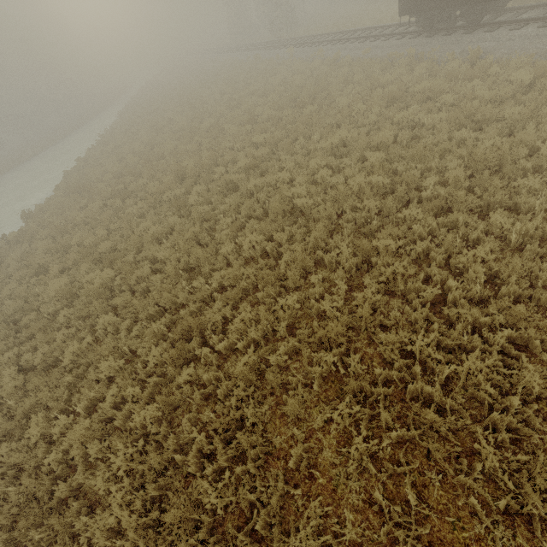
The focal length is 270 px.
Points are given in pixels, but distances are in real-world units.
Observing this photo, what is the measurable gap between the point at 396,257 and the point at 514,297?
2.05 meters

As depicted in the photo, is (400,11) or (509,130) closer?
(509,130)

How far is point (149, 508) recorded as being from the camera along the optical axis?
4344 millimetres

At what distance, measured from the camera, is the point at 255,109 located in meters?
16.3

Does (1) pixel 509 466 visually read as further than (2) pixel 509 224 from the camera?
No

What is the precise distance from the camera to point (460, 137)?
8055 millimetres

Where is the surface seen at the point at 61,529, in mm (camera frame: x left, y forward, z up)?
(3468, 4484, -4197)

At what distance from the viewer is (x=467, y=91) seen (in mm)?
9508

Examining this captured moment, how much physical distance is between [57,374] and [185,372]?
12.5 feet

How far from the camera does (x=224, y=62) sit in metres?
32.6

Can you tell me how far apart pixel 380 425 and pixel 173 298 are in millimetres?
5530

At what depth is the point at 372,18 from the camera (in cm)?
2255

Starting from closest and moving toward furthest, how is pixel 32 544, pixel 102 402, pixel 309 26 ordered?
pixel 32 544, pixel 102 402, pixel 309 26

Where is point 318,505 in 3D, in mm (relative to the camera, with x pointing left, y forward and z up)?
(-603, 3678, -3120)

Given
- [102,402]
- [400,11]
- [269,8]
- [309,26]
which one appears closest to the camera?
[102,402]

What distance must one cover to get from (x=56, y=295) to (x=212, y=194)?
6435 mm

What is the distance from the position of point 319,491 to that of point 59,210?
18.4 metres

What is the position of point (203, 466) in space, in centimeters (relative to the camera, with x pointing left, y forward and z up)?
(120, 471, -332)

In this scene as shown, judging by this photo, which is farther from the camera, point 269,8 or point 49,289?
point 269,8

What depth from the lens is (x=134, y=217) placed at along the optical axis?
37.8ft

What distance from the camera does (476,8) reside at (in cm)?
1138

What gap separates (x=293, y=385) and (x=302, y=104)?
13.5 metres

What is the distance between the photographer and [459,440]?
3861mm
